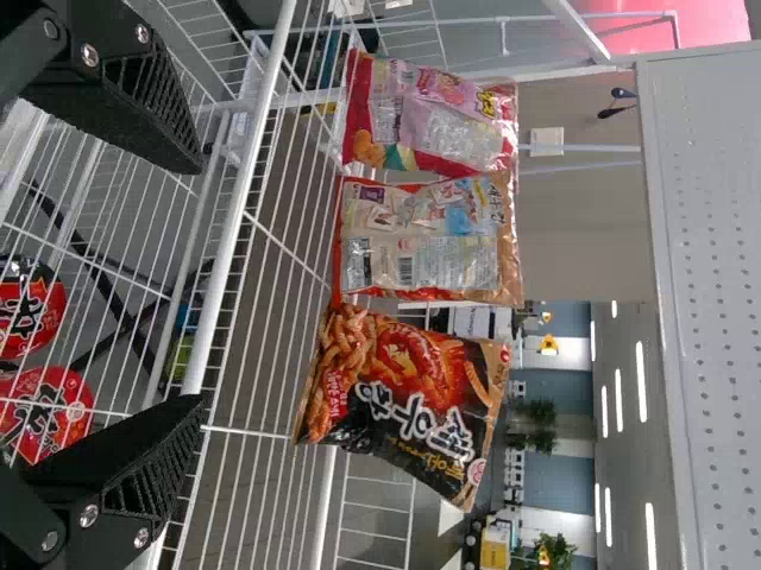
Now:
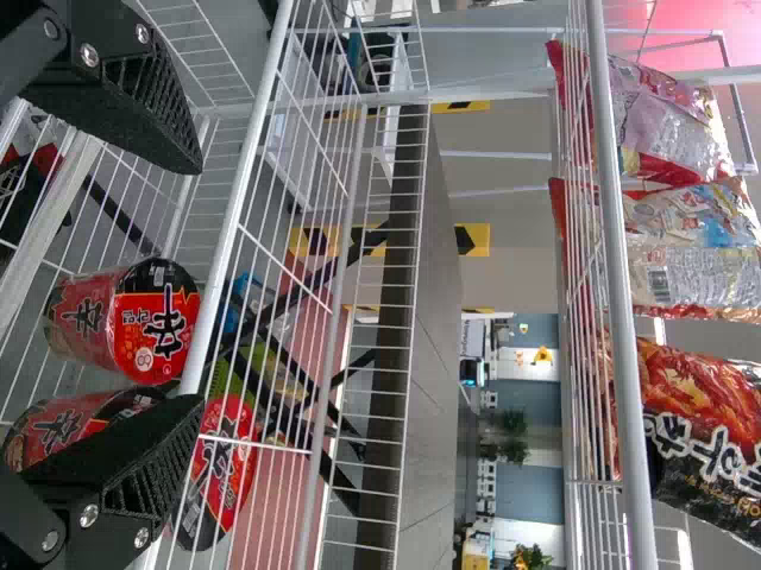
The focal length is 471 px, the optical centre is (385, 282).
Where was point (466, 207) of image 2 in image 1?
hidden
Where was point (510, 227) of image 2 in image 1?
[541, 213]
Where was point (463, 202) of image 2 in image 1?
hidden
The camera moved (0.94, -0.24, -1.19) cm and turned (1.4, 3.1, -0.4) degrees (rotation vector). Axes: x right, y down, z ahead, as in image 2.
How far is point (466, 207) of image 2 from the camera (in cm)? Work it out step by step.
Match in image 1: hidden, so can't triangulate
Estimated depth ≈ 174.9 cm
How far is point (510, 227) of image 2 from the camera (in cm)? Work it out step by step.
Match in image 1: (541, 213)
Lens distortion: small
Corrected for the turn = (541, 213) rotated by (-1.4, -3.1, 0.4) degrees = (513, 227)
Disparity in x = 513 - 510 = 3 px, too small to triangulate
Estimated depth ≈ 167.6 cm
